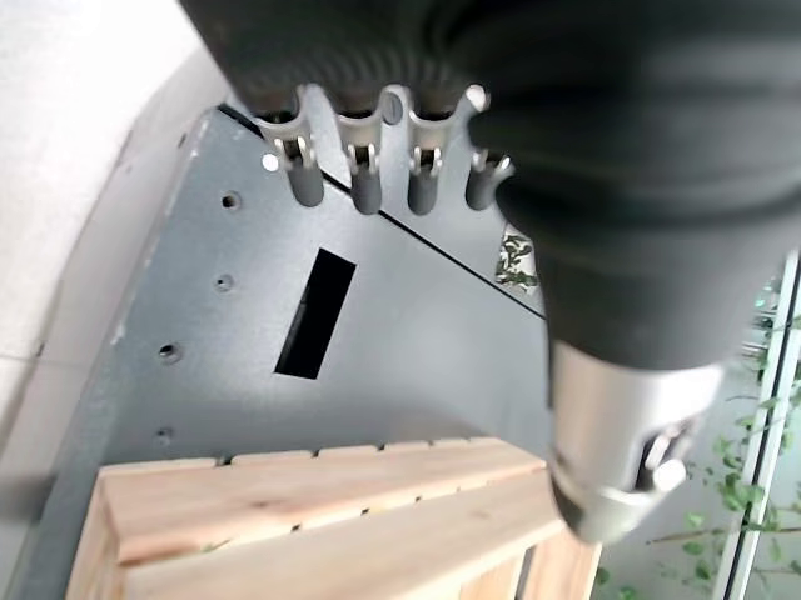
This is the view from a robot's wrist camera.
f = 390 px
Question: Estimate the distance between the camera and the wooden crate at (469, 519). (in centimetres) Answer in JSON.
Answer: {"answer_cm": 27.0}

